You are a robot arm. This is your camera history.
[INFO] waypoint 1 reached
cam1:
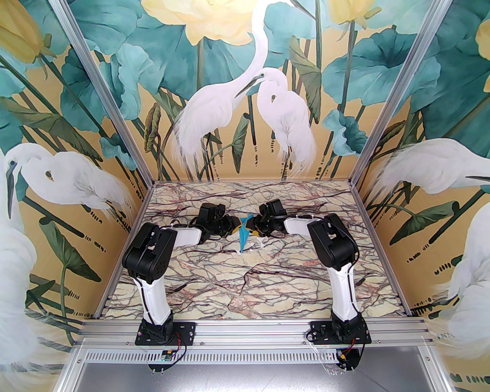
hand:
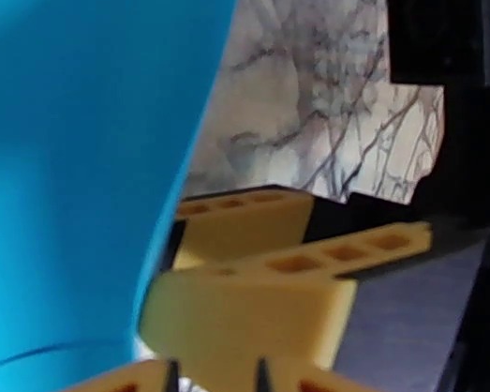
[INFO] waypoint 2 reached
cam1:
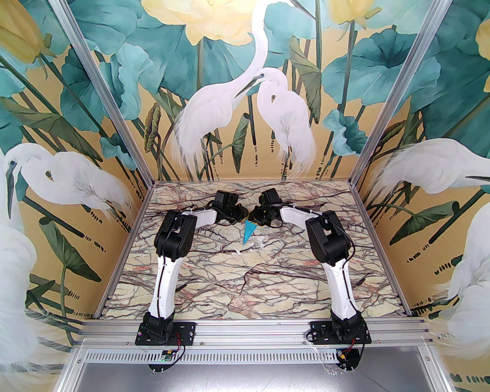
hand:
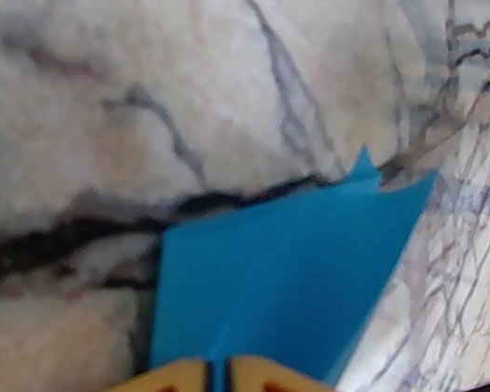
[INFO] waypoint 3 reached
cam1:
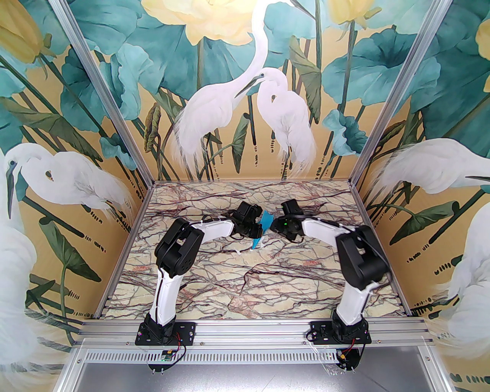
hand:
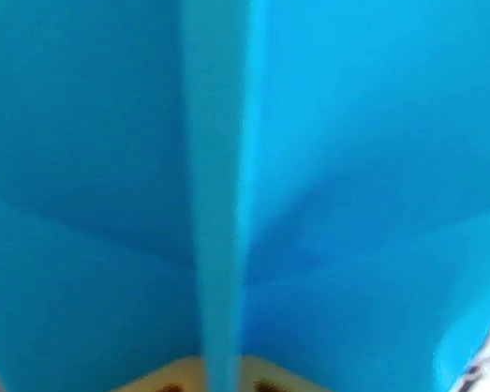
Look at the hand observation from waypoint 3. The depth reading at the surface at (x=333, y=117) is 9 cm.
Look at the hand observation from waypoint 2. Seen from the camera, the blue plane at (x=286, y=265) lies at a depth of 12 cm.
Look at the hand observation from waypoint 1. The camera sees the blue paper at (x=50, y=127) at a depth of 13 cm.
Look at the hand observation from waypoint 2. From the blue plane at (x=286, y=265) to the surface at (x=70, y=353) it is 5 cm.
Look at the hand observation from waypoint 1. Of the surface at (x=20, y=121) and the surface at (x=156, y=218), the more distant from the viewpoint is the surface at (x=156, y=218).
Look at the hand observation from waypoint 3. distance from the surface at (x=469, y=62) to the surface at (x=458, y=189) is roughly 2 cm
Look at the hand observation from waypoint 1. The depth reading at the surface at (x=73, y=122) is 13 cm.
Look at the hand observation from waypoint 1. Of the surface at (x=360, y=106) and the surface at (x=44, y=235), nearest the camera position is the surface at (x=44, y=235).
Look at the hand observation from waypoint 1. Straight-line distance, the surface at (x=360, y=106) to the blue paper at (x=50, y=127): 25 cm.
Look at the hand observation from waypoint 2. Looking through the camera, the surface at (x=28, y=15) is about 7 cm away.
